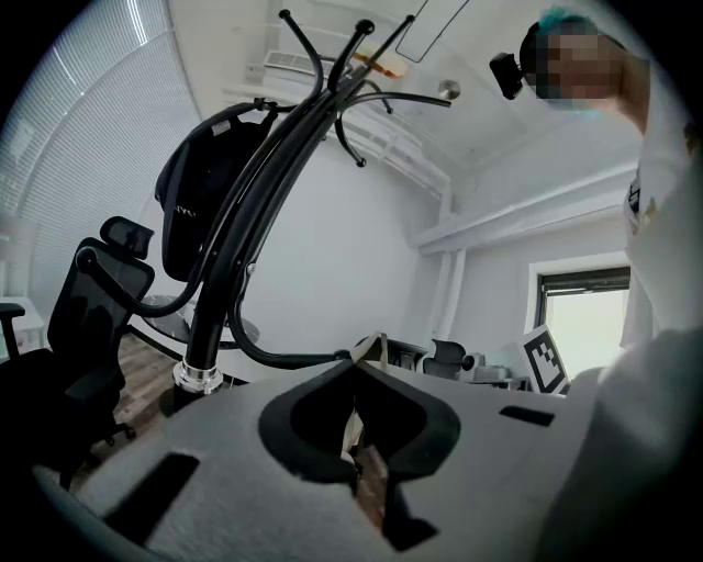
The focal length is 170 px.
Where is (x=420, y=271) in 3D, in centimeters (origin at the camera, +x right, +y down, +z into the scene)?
(80.9, -8.7, 187.6)

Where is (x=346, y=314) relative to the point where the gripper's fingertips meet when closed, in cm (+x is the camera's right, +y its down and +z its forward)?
(-5.9, 29.3, 147.9)

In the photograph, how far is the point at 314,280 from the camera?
1534mm

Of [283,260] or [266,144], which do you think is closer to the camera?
[266,144]

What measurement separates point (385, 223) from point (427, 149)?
108.8 centimetres

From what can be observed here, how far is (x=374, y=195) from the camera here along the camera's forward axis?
179.5 cm

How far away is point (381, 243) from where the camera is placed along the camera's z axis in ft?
5.79

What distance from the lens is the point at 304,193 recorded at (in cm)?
158.5

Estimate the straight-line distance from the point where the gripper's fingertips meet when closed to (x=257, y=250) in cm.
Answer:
12.8

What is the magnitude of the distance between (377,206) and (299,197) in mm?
863

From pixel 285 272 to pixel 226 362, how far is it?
104.1 cm

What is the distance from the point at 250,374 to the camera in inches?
51.18

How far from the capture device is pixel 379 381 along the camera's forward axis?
80 millimetres

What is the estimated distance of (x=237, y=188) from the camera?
13.1cm

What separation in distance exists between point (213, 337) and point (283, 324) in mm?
1434

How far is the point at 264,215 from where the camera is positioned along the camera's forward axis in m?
0.14

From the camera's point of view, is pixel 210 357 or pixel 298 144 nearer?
pixel 210 357

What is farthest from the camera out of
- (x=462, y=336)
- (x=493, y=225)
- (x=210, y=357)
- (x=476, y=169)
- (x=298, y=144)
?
(x=476, y=169)

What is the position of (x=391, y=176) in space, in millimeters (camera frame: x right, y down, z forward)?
(508, -1316, 1889)

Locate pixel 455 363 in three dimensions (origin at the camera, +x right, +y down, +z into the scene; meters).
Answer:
(0.740, 0.609, 0.998)

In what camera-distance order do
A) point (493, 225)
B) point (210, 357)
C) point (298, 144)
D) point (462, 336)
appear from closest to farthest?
point (210, 357), point (298, 144), point (493, 225), point (462, 336)

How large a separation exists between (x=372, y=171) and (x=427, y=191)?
2.467 feet

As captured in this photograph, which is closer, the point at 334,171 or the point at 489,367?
the point at 489,367

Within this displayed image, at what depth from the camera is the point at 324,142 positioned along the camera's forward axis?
170.3 cm

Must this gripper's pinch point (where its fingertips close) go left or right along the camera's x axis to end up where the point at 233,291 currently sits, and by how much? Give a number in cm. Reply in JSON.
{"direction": "left", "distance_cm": 11.4}

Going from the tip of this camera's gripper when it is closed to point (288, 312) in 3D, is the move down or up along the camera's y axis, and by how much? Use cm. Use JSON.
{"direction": "down", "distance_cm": 25.2}

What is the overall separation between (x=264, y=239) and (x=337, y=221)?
1.61 meters
